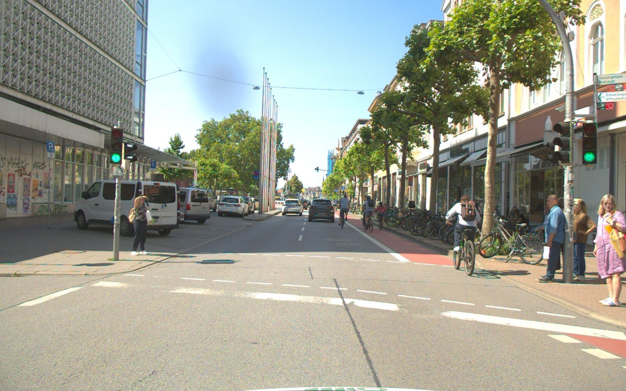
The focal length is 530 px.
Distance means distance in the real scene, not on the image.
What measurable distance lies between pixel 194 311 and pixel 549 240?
7.71 metres

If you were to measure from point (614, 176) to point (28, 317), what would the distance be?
18263 mm

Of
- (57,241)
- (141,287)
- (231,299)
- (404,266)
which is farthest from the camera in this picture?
(57,241)

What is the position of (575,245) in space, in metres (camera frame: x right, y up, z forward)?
(5.31, -1.05, 10.87)

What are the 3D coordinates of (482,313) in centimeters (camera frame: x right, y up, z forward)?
(231, -163, 741)

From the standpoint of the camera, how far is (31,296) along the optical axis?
26.9 ft

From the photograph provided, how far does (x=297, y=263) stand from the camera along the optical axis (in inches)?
488

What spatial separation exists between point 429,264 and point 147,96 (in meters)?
31.7

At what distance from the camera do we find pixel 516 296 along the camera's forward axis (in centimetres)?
906

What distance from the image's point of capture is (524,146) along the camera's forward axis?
82.4 ft

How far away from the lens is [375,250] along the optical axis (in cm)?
1643

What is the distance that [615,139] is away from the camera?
18.3 metres

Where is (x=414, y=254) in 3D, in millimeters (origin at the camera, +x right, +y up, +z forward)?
(2843, -1751, 15542)

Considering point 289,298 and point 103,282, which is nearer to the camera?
point 289,298

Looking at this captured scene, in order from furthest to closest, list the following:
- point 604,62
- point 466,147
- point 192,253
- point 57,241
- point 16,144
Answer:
point 466,147, point 16,144, point 604,62, point 57,241, point 192,253

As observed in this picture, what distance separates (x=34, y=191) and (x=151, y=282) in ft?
65.5

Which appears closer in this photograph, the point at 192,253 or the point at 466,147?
the point at 192,253

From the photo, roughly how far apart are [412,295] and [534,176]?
68.0 feet

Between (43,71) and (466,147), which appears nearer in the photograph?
(43,71)

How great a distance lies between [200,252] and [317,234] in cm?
821

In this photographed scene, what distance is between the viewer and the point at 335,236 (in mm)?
21963

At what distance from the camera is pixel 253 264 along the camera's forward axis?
40.3 ft

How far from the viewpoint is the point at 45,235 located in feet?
59.1
